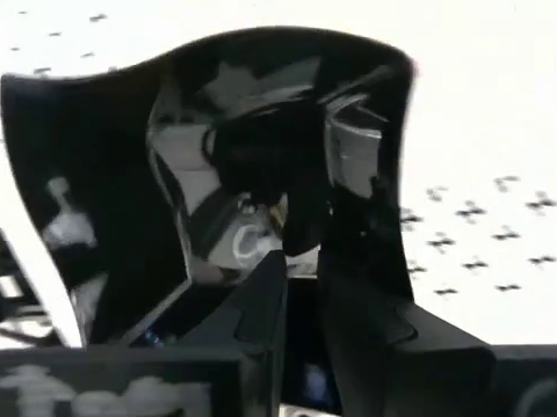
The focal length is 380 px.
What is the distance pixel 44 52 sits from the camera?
109 millimetres

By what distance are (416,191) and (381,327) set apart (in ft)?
0.155

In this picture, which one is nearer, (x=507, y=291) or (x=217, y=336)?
(x=217, y=336)

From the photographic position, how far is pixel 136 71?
10.5 cm

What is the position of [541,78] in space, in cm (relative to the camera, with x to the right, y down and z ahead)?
(5.8, -2.9, 8.3)

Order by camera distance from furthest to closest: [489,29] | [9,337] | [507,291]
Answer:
1. [9,337]
2. [507,291]
3. [489,29]

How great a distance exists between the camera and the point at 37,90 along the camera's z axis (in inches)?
4.50

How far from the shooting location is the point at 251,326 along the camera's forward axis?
0.208ft

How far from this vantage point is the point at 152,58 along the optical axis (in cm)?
10.2

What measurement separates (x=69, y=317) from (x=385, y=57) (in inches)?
6.07

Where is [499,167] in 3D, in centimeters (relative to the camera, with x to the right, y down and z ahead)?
(5.4, -1.0, 9.2)

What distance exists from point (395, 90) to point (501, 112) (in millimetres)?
25

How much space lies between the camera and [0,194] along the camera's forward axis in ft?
0.445

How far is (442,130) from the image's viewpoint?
9.2 centimetres

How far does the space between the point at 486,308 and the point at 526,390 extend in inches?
3.18

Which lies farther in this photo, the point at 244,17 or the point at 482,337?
the point at 482,337

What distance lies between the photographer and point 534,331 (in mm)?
108

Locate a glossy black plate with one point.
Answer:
[113, 198]
